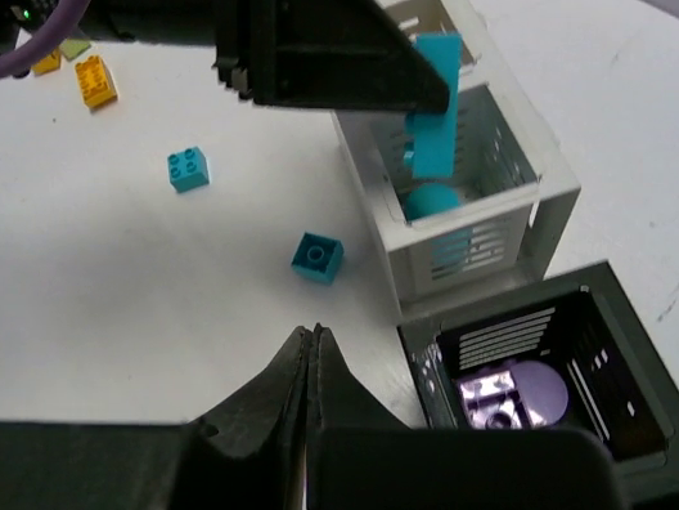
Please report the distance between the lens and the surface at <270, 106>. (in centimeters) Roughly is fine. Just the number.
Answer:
22
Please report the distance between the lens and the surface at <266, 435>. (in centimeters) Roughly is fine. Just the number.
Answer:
7
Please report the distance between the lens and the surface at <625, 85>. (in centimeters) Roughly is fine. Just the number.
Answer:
44
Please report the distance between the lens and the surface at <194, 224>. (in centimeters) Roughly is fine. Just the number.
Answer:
47
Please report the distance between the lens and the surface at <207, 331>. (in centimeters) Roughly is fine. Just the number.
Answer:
41
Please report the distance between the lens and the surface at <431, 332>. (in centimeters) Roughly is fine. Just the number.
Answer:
24
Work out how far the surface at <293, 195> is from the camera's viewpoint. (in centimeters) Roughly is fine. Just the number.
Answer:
46
